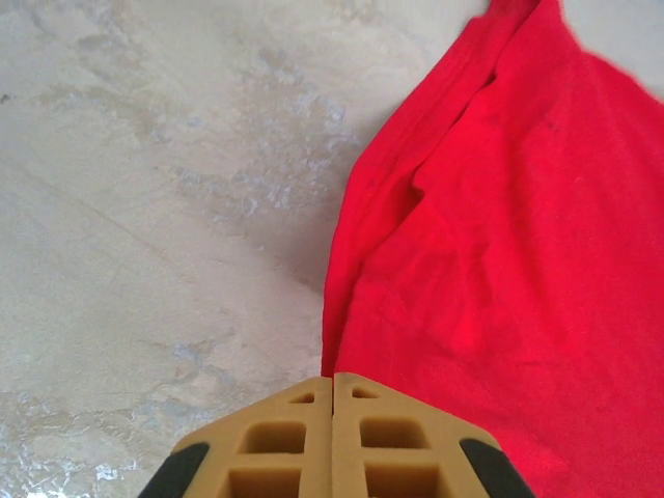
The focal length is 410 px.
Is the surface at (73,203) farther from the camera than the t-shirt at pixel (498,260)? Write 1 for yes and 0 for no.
0
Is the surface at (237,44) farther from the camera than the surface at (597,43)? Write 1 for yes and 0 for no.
0
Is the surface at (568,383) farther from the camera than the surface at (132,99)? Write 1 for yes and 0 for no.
1
